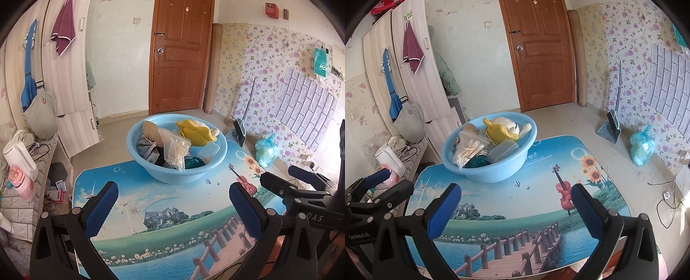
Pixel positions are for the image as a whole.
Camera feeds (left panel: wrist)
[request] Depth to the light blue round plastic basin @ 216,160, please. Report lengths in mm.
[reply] 264
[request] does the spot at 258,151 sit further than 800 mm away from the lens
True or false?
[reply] True
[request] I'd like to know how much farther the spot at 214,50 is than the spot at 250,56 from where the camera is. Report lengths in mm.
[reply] 366
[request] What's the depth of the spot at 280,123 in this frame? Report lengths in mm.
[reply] 1054
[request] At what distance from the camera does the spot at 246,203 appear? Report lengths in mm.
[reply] 75
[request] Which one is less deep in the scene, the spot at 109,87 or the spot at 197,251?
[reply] spot at 197,251
